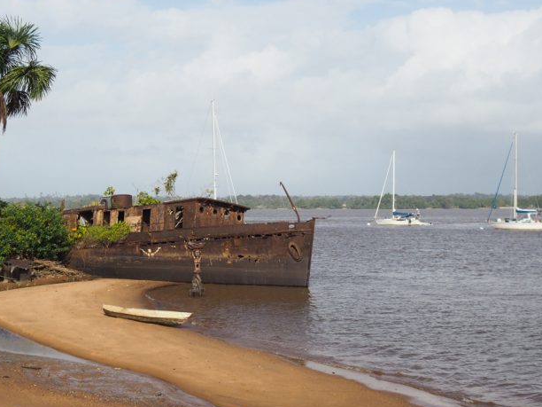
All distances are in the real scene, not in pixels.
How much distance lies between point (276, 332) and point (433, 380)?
6.73m

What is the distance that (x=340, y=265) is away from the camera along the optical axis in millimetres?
47288

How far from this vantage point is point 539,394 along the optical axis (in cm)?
1610

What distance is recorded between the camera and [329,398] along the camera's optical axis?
14518 millimetres

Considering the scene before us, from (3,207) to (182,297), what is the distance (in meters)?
11.9

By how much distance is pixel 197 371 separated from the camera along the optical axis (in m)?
15.9

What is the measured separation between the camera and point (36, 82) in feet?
101

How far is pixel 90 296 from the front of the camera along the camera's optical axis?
26.0 meters

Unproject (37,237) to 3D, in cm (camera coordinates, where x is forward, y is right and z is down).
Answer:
(3193, -1058, 153)

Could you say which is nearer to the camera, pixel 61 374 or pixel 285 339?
pixel 61 374

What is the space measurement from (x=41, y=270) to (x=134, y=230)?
5090 mm

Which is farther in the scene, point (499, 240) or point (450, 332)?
point (499, 240)

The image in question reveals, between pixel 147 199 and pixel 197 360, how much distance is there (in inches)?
872

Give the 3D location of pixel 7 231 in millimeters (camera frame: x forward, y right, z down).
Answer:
(30077, -11265, 1217)

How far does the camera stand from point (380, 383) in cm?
1649

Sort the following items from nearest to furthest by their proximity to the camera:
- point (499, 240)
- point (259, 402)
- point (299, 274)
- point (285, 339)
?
point (259, 402) → point (285, 339) → point (299, 274) → point (499, 240)

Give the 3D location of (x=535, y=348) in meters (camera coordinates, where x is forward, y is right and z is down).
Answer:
(21.07, 7.64, 4.17)

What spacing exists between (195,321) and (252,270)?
26.8 ft

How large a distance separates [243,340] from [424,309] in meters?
9.76

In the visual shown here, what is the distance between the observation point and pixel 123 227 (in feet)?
114

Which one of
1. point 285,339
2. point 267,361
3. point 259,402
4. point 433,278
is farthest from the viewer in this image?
point 433,278

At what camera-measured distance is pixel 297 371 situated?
1662 cm

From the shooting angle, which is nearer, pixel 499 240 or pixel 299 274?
pixel 299 274
